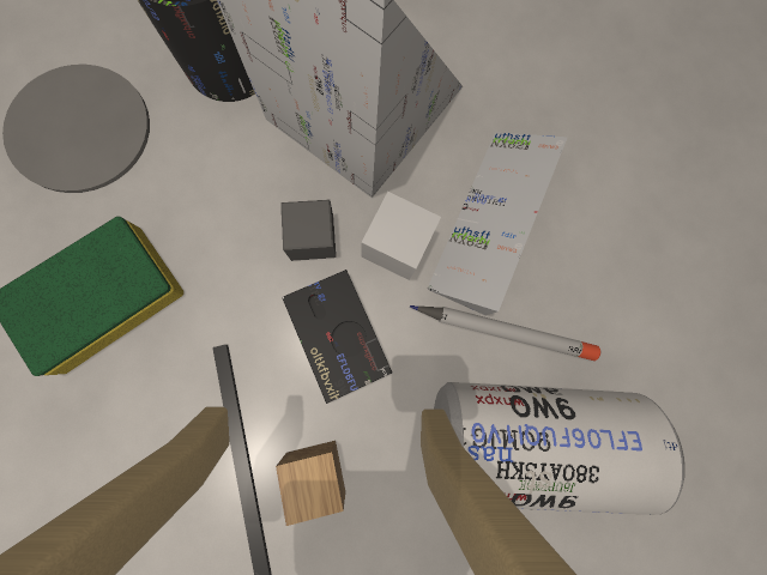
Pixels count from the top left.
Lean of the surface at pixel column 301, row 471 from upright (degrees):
90
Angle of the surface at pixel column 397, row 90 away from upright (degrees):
0
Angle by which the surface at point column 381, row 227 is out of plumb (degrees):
90
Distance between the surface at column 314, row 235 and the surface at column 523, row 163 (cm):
16
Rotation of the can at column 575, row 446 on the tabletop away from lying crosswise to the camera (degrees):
3
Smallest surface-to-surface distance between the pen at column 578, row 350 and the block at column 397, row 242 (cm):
2
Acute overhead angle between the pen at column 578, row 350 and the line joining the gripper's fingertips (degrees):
13
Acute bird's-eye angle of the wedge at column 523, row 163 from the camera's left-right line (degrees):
66
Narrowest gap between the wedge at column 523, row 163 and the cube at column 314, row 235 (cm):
7
